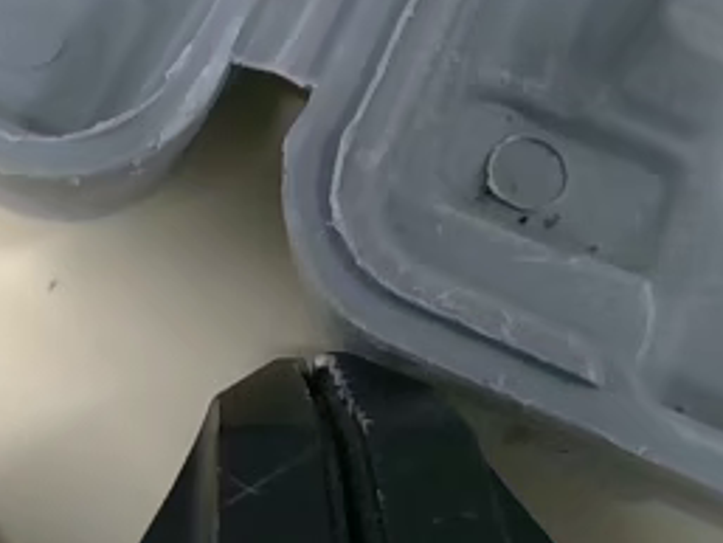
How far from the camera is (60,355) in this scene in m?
0.104

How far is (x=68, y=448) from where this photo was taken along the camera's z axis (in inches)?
4.00

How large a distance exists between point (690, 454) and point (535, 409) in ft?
0.041

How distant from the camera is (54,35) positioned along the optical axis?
4.40 inches

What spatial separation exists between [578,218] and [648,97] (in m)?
0.016

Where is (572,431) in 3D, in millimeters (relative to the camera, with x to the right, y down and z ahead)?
(17, 13, 94)

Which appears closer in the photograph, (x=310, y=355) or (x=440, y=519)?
(x=440, y=519)

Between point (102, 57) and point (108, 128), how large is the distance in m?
0.019

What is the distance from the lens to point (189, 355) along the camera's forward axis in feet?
0.345

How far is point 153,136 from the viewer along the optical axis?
9.7 cm

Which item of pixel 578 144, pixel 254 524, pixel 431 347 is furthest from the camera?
pixel 578 144

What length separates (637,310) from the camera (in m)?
0.100

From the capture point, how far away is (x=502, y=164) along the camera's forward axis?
0.112m

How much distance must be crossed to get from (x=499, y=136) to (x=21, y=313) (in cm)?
5.0

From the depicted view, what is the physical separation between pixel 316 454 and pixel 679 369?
48 mm

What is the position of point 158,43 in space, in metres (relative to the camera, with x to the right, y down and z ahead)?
(-0.021, -0.023, 0.113)

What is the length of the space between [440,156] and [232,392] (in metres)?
0.035

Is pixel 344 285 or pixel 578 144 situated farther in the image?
pixel 578 144

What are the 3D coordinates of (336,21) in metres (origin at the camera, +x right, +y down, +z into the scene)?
(-0.002, -0.023, 0.102)

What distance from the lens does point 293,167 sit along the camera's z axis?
0.313 ft

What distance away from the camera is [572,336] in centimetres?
9.5

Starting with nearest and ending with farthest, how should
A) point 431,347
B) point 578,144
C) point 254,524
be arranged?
point 254,524
point 431,347
point 578,144
